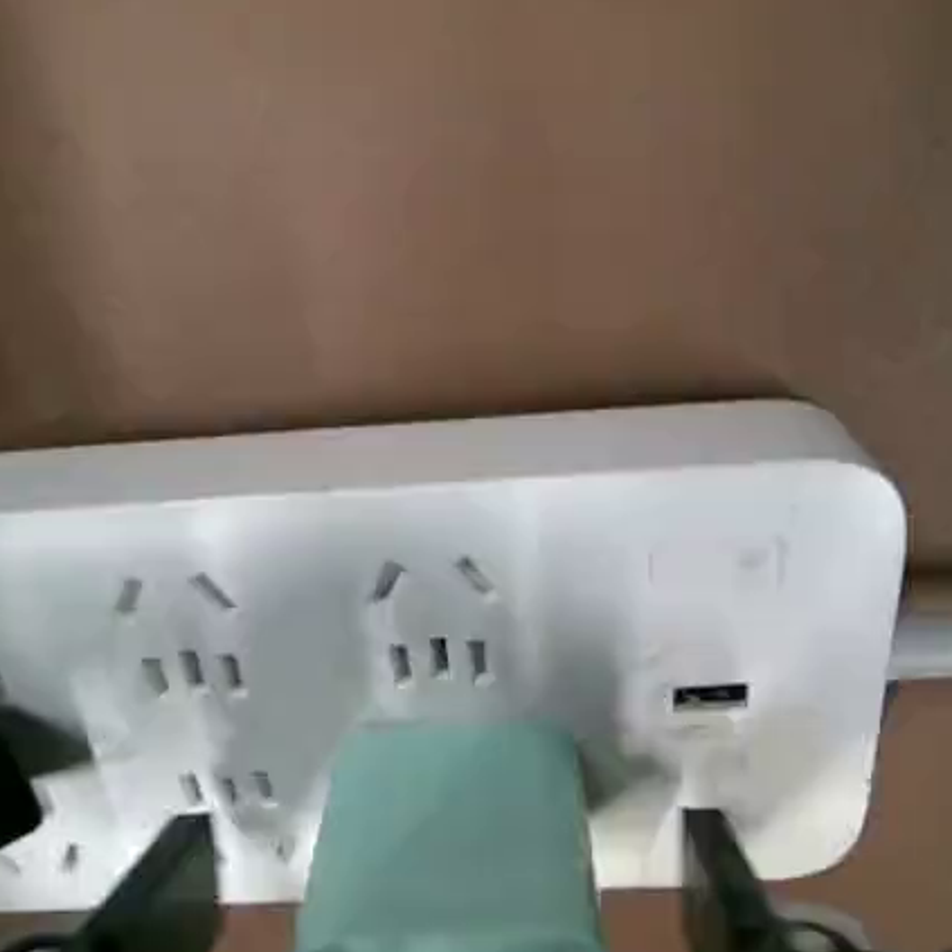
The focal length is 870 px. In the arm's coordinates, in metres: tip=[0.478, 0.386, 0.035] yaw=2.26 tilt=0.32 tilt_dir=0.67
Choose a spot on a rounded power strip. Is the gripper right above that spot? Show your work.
Rounded power strip: pixel (343, 629)
Going straight down, the gripper lands at: (464, 722)
Offset right in the image ≈ -0.017 m
Offset up in the image ≈ 0.041 m
Image right, in the arm's axes = (cos(yaw), sin(yaw)) = (cos(2.26), sin(2.26)) = (-0.636, 0.772)
Image up, in the arm's axes = (-sin(yaw), cos(yaw)) = (-0.772, -0.636)
Move = offset right × image right + offset up × image up = -0.017 × (-0.636, 0.772) + 0.041 × (-0.772, -0.636) = (-0.021, -0.039) m
Target = tip + move = (0.478, 0.386) + (-0.021, -0.039) = (0.457, 0.347) m
Length of the move = √((-0.021)² + (-0.039)²) = 0.044 m
Lined up (within 0.02 m)? 0.044 ≥ 0.02, so no
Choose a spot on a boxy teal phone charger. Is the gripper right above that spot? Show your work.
Boxy teal phone charger: pixel (444, 887)
Going straight down, the gripper lands at: (464, 722)
Offset right in the image ≈ 0.001 m
Offset up in the image ≈ 0.021 m (measured in the arm's xy plane; from this camera angle, the point appears below the landing spot)
Image right, in the arm's axes = (cos(yaw), sin(yaw)) = (cos(2.26), sin(2.26)) = (-0.636, 0.772)
Image up, in the arm's axes = (-sin(yaw), cos(yaw)) = (-0.772, -0.636)
Move = offset right × image right + offset up × image up = 0.001 × (-0.636, 0.772) + 0.021 × (-0.772, -0.636) = (-0.017, -0.013) m
Target = tip + move = (0.478, 0.386) + (-0.017, -0.013) = (0.461, 0.373) m
Length of the move = √((-0.017)² + (-0.013)²) = 0.021 m
Lined up (within 0.02 m)? 0.021 ≥ 0.02, so no
